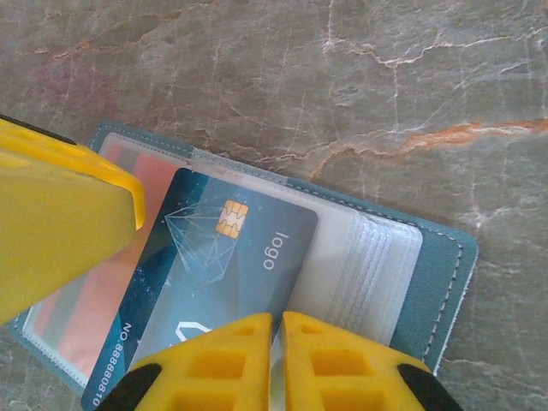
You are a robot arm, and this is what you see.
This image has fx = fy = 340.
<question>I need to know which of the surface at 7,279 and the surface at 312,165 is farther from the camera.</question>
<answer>surface at 312,165</answer>
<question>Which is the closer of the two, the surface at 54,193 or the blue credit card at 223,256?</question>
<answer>surface at 54,193</answer>
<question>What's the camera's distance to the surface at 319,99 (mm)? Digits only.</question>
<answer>119</answer>
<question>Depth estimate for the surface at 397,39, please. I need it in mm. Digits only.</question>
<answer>111</answer>
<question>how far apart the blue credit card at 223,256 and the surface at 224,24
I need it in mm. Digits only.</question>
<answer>106</answer>
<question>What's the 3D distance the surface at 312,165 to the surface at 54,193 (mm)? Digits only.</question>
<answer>74</answer>
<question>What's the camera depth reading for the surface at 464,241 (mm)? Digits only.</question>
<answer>87</answer>
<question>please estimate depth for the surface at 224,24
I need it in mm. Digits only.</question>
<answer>147</answer>
